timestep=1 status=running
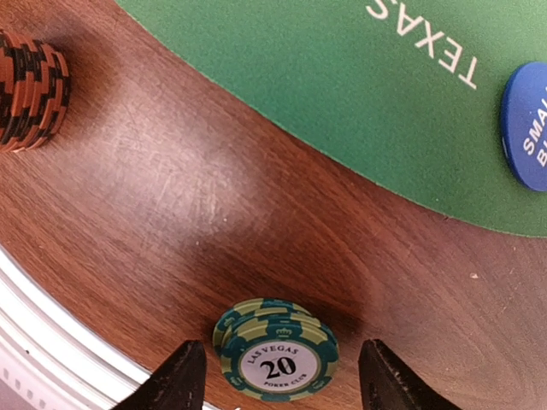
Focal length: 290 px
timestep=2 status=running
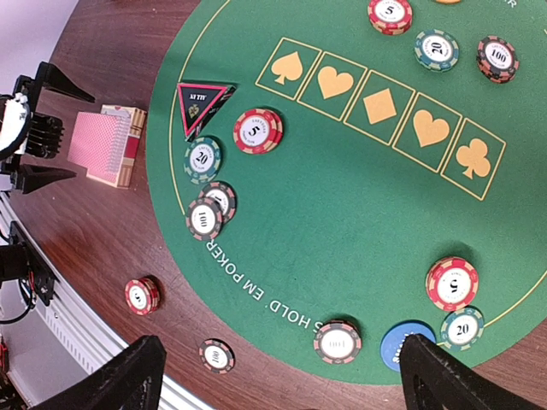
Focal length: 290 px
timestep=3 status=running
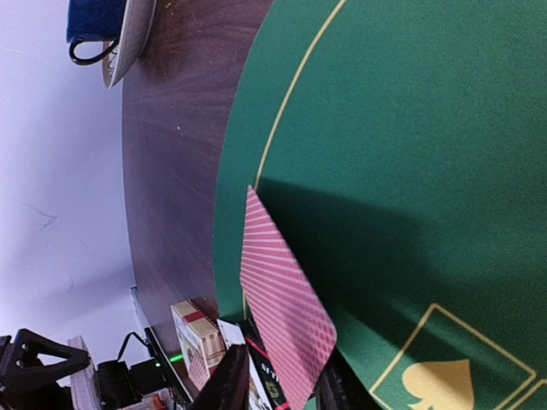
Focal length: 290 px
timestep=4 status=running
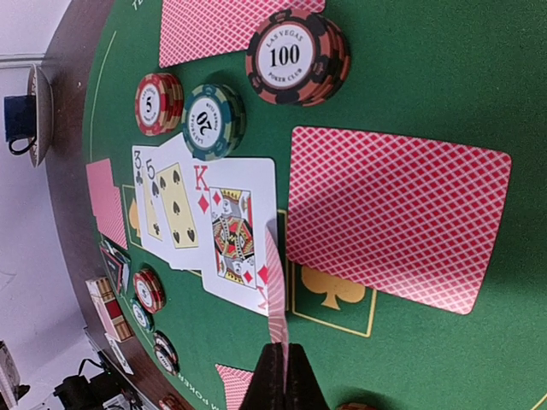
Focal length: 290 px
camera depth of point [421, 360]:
10.6cm
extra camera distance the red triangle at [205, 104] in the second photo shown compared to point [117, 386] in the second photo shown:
19.4cm
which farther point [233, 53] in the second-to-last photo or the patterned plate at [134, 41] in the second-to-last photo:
the patterned plate at [134, 41] in the second-to-last photo
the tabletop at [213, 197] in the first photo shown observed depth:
8.4cm
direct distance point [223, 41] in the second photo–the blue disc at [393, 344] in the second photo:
33.0cm
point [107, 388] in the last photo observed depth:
46.5cm
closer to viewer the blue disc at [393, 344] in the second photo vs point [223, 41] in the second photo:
the blue disc at [393, 344] in the second photo
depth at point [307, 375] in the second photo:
23.7cm
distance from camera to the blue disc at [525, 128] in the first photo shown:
7.2cm
